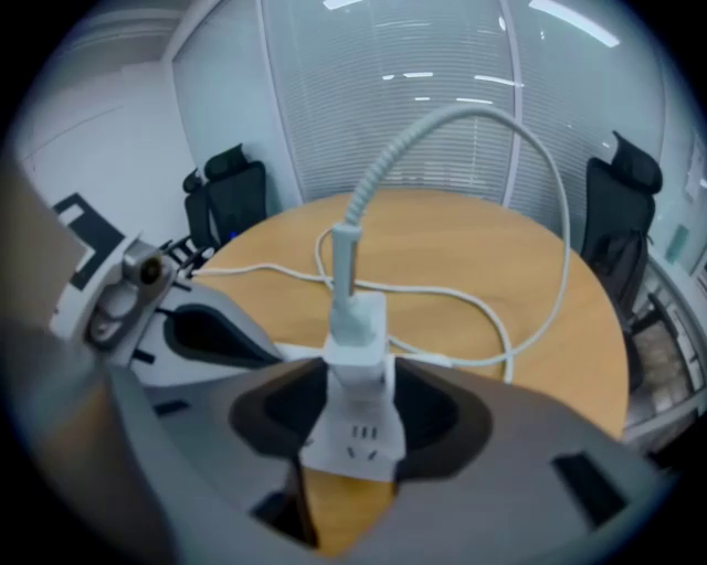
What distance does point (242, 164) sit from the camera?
2.531 ft

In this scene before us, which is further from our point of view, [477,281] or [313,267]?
[313,267]

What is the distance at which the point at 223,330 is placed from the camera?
0.340 ft

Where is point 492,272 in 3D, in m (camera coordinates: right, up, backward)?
(0.209, 0.011, -0.218)

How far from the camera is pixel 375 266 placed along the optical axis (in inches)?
10.31

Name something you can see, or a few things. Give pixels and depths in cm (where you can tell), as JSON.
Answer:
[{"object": "charger", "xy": [356, 326], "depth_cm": 6.9}, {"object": "strip", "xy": [354, 448]}]

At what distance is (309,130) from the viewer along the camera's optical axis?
63.7 cm

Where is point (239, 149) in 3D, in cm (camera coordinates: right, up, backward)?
(-69.9, 76.3, -70.7)

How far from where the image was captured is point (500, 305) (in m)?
0.172

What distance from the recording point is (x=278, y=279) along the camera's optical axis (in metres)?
0.267

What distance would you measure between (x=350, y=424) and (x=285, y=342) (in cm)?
11.6

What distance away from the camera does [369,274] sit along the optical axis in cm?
24.9

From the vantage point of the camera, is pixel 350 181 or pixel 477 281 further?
pixel 350 181

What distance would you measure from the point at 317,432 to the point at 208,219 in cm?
157.4

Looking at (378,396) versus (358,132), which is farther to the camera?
(358,132)

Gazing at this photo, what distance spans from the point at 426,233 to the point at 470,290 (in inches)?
6.81

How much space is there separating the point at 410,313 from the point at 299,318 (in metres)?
0.134

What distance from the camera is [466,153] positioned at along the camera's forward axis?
51.3cm
